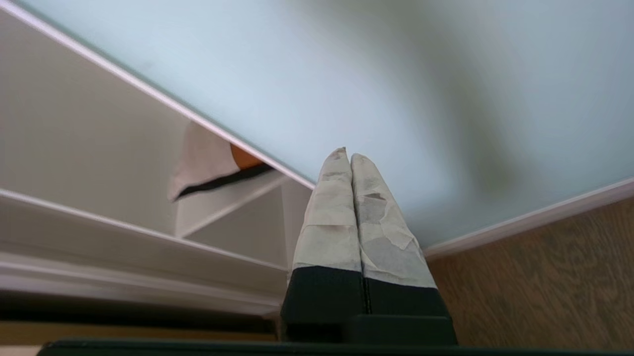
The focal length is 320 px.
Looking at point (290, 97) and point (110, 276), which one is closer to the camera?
point (290, 97)

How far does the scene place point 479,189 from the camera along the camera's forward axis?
0.637 meters

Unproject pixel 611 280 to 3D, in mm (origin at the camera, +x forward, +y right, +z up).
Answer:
(724, 673, -232)

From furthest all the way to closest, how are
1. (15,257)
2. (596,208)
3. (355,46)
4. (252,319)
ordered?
(252,319)
(596,208)
(15,257)
(355,46)

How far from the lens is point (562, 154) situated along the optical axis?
0.566 metres

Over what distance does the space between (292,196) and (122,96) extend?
642mm

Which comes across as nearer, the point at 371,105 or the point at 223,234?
the point at 371,105

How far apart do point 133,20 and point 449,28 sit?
32.1cm

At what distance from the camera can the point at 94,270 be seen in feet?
2.199

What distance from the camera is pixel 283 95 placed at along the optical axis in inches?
15.44

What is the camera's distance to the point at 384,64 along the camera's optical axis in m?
0.371

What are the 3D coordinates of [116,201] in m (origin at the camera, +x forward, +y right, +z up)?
(0.745, -0.477, -0.054)

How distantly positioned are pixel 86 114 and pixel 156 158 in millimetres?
188

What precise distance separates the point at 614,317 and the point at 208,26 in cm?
96.8

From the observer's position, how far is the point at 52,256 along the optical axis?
24.41 inches

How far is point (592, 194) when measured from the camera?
72.0 cm

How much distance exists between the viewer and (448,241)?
0.854m

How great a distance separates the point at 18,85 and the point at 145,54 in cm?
58.0

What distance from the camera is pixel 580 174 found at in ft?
2.087

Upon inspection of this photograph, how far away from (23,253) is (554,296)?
1148mm

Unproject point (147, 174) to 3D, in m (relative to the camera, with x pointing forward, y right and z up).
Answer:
(0.837, -0.452, 0.011)

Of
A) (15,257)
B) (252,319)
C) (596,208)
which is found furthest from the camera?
(252,319)
